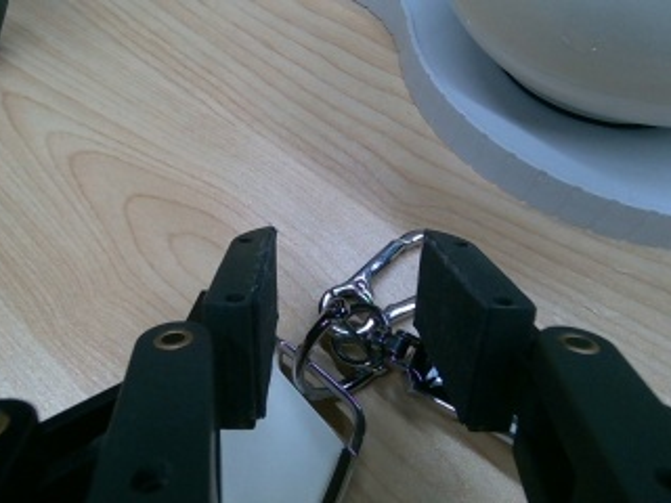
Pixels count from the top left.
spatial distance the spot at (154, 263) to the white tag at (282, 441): 6.5 centimeters.
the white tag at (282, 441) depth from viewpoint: 10.0 centimeters.
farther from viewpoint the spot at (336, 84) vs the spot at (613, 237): The spot at (336, 84).
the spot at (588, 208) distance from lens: 13.5 centimeters.
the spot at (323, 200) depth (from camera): 14.4 centimeters.
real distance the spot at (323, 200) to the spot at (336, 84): 5.2 centimeters.
